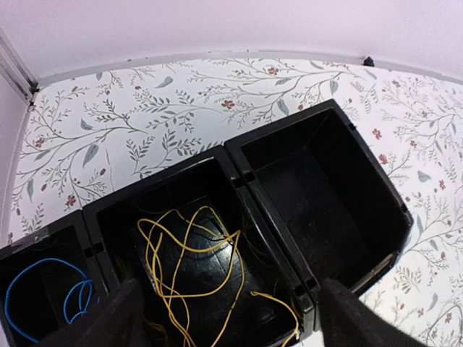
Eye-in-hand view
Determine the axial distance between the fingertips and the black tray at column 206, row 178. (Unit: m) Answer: Around 0.124 meters.
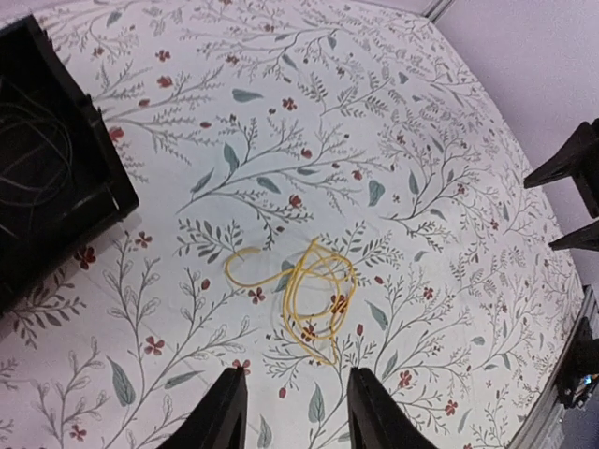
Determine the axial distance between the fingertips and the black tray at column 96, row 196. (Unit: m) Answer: Around 0.095 meters.
